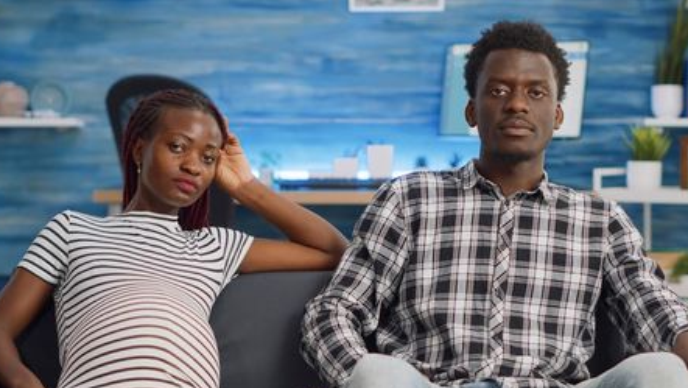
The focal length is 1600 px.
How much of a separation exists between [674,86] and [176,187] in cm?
332

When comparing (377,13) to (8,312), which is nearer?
(8,312)

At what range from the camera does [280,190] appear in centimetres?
568

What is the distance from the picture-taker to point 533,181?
3121 mm

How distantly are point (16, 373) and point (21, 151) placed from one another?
11.4 feet

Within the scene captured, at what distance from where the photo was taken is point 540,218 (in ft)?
10.1

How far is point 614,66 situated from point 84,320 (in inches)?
143

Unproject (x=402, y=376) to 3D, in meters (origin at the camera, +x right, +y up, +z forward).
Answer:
(0.10, -0.30, 2.65)

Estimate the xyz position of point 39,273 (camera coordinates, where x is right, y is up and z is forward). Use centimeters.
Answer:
(-55, -14, 290)

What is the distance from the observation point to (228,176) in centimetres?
317

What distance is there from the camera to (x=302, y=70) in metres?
6.11

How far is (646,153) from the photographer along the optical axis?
565 cm

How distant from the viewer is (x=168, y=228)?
3010 mm

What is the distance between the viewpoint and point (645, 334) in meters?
2.91

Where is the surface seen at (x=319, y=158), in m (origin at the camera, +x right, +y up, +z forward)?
(-0.09, 0.14, 6.10)

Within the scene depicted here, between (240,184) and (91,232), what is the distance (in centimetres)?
36

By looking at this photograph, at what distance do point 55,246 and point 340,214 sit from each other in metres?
3.07

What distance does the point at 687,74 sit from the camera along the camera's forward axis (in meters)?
5.95

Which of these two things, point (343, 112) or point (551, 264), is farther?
point (343, 112)

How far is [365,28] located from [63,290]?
3330 mm

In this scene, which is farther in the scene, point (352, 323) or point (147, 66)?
point (147, 66)
